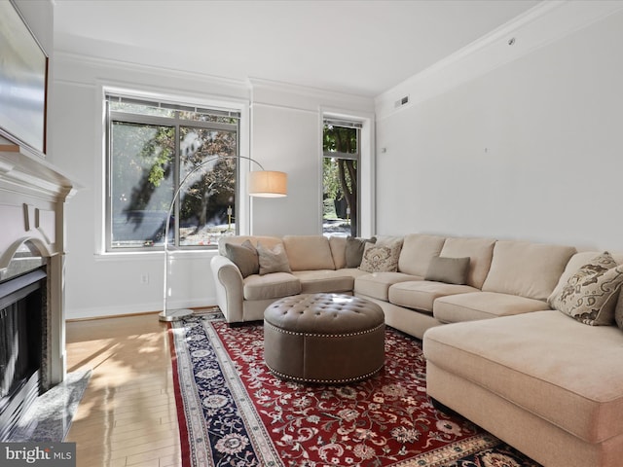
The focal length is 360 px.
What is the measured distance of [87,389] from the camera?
2223mm

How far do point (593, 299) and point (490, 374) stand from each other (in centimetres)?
94

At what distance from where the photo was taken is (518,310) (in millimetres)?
2443

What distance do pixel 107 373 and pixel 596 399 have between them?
270 centimetres

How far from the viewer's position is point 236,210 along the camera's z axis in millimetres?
4832

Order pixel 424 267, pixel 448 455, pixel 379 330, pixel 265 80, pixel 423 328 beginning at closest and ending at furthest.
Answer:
1. pixel 448 455
2. pixel 379 330
3. pixel 423 328
4. pixel 424 267
5. pixel 265 80

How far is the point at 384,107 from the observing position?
5133mm

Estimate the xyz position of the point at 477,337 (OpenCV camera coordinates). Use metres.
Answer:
(0.82, 0.51, 1.78)

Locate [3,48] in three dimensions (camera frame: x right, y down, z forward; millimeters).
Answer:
(-1436, -864, 1675)

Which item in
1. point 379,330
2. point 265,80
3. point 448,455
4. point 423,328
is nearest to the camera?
point 448,455

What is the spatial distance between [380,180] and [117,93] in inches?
139

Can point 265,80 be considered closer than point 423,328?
No

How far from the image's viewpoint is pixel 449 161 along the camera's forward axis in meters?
4.06

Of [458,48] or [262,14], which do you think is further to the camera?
[458,48]

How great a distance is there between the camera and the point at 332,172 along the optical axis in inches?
214

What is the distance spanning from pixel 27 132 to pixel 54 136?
2121 mm

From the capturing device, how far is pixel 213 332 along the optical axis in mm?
3357

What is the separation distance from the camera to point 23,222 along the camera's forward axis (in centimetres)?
182

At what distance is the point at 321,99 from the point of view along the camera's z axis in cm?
500

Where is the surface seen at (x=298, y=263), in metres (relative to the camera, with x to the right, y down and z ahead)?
(-0.16, 0.36, 4.31)

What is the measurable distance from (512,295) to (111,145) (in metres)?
4.43

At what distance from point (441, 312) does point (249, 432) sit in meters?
1.65

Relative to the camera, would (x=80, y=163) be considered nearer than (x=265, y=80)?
Yes
